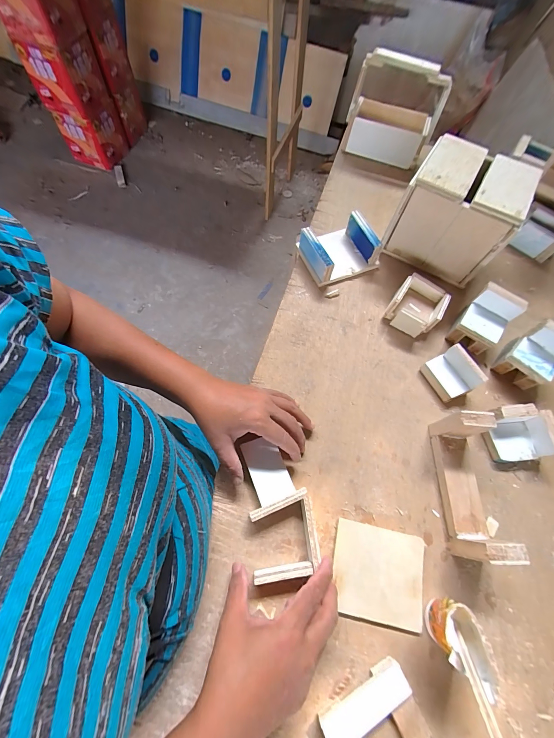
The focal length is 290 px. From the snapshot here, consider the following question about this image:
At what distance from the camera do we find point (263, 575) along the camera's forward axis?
31.0cm

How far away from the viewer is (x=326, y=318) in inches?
18.47

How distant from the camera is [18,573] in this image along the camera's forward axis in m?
0.139

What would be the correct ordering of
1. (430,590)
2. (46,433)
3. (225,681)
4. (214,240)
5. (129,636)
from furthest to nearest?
(214,240)
(430,590)
(225,681)
(129,636)
(46,433)

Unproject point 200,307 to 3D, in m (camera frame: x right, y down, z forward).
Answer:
(-0.352, -0.285, 1.354)

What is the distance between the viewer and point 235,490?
0.365 metres

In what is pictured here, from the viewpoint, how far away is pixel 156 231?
156.7 centimetres

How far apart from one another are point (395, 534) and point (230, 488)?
0.674 feet

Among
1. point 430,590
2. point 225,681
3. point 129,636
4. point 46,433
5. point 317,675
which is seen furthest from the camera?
point 430,590

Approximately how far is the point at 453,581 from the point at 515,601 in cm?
6.8

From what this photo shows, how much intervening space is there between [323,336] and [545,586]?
1.314 feet

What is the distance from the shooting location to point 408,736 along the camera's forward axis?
277 mm

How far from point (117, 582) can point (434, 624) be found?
31.6 centimetres

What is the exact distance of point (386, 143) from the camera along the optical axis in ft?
1.982

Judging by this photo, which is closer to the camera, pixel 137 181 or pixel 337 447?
pixel 337 447

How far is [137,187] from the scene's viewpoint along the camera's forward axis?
5.214 ft

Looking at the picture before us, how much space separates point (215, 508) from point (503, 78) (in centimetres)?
205.9

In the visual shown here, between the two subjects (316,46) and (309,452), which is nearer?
(309,452)

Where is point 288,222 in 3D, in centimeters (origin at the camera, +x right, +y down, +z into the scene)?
(6.2, -78.3, 157.0)

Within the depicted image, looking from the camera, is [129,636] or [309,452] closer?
[129,636]

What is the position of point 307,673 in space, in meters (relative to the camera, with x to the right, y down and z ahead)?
(0.026, 0.256, 0.246)

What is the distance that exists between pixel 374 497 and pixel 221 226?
156.2 cm

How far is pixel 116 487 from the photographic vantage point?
0.185 meters
